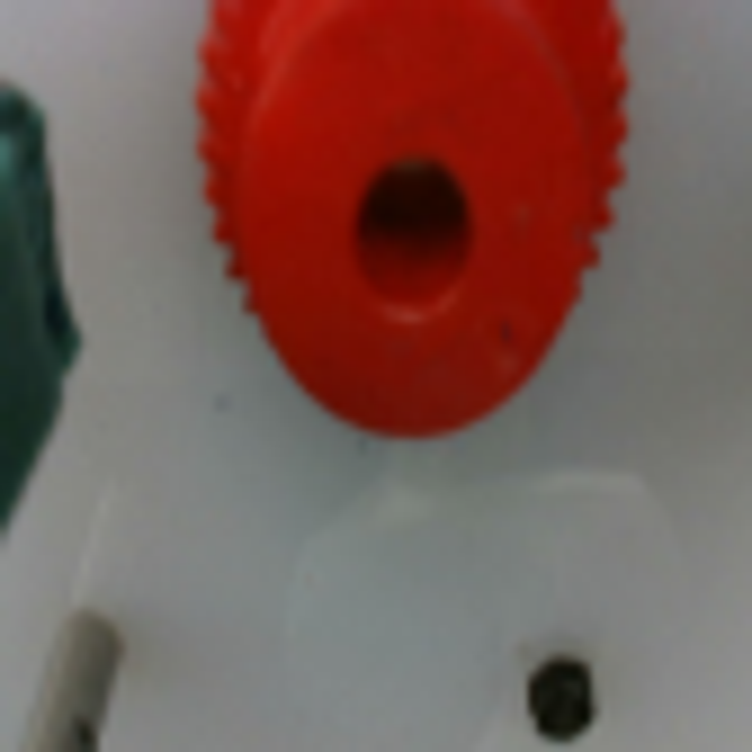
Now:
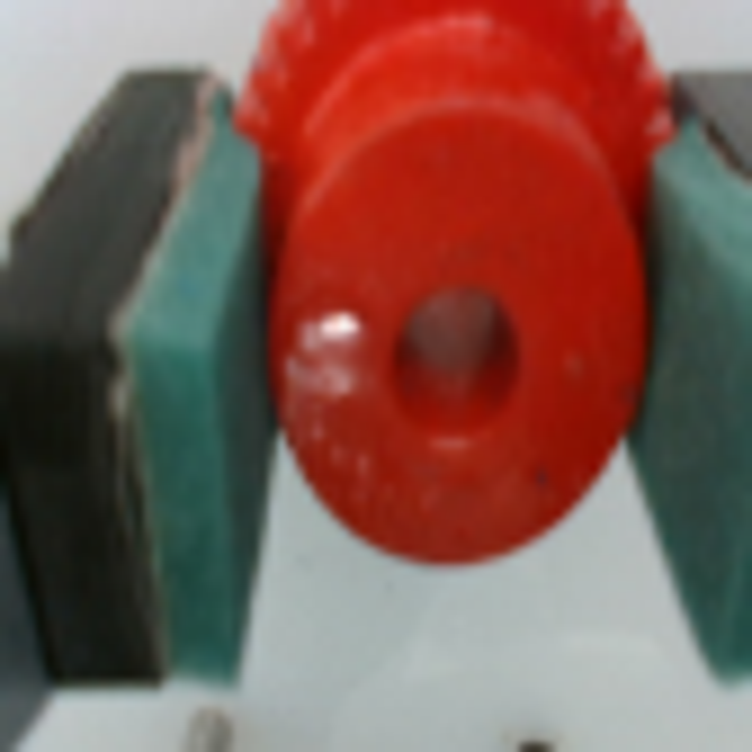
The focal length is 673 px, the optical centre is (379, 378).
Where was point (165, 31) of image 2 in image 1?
out of view
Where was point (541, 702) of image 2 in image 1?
out of view
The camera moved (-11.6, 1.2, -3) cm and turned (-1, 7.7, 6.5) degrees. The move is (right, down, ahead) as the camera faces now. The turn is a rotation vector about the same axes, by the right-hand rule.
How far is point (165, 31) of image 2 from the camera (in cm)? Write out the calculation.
Same point in image 1: out of view, so can't triangulate
Depth by eye: about 21.9 cm
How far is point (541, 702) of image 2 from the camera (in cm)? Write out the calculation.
Same point in image 1: out of view, so can't triangulate
Depth by eye: about 29.3 cm
